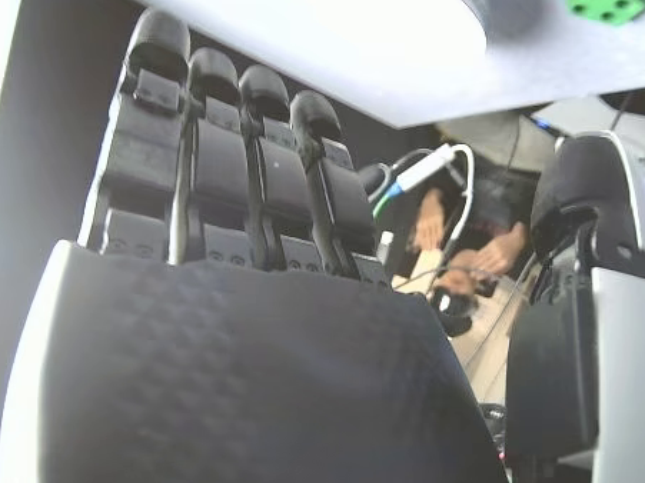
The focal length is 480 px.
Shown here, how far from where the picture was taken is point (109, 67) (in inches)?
40.18

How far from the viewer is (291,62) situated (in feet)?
2.901

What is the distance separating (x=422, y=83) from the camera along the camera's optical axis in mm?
668

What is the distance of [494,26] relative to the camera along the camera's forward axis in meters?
0.415

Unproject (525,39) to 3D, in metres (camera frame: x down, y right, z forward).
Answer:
(-0.180, 0.180, 0.410)

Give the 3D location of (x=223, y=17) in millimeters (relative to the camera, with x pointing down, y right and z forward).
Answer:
(-361, -157, 796)

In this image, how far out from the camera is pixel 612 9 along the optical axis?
0.986 feet

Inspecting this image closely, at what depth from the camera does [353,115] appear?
105.5 centimetres

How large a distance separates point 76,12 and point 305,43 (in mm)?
472

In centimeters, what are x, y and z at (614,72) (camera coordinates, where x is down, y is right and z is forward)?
(-14.9, 25.5, 39.4)

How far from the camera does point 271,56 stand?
91.0 centimetres

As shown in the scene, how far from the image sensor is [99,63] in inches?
39.20

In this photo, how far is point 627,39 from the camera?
0.338 m
